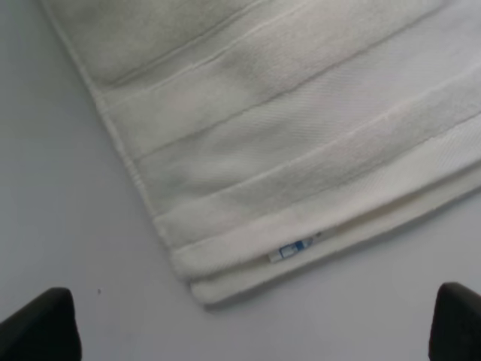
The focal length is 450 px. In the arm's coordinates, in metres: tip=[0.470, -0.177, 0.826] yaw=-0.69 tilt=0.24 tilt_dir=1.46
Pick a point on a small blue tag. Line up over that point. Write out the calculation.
Small blue tag: at (293, 247)
Where the gripper would land: (275, 208)
Offset right in the image ≈ 0.009 m
Offset up in the image ≈ -0.019 m
Image right, in the arm's axes = (cos(yaw), sin(yaw)) = (cos(-0.69), sin(-0.69)) = (0.771, -0.637)
Image up, in the arm's axes = (-sin(yaw), cos(yaw)) = (0.637, 0.771)
Move = offset right × image right + offset up × image up = 0.009 × (0.771, -0.637) + (-0.019) × (0.637, 0.771) = (-0.005, -0.020) m
New position = tip + move = (0.470, -0.177) + (-0.005, -0.020) = (0.465, -0.197) m
Length of the move = √((-0.005)² + (-0.020)²) = 0.021 m
Lined up before the move (within 0.02 m)? 0.021 ≥ 0.02, so no
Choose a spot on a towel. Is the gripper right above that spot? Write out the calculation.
Towel: at (301, 135)
Where the gripper would land: (275, 208)
Offset right in the image ≈ 0.012 m
Offset up in the image ≈ 0.034 m
Image right, in the arm's axes = (cos(yaw), sin(yaw)) = (cos(-0.69), sin(-0.69)) = (0.771, -0.637)
Image up, in the arm's axes = (-sin(yaw), cos(yaw)) = (0.637, 0.771)
Move = offset right × image right + offset up × image up = 0.012 × (0.771, -0.637) + 0.034 × (0.637, 0.771) = (0.031, 0.019) m
New position = tip + move = (0.470, -0.177) + (0.031, 0.019) = (0.501, -0.158) m
Length of the move = √(0.031² + 0.019²) = 0.036 m
Lined up (within 0.02 m)? 0.036 ≥ 0.02, so no
